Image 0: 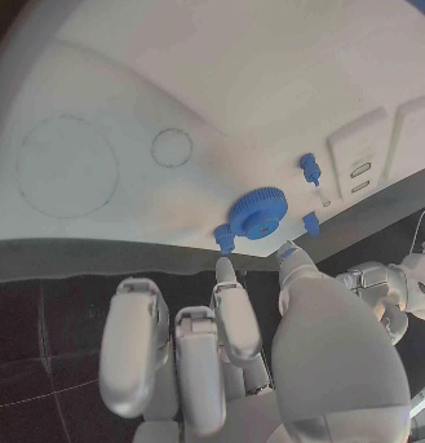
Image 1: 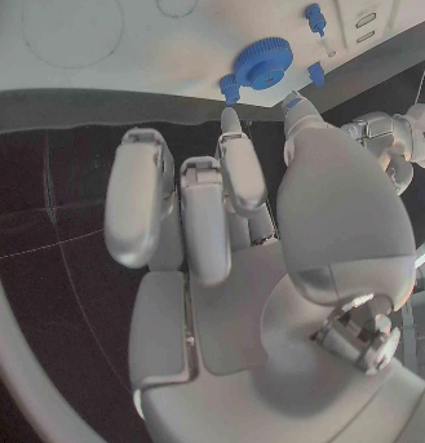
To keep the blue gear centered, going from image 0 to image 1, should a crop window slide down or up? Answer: up
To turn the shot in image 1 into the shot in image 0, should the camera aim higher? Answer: yes
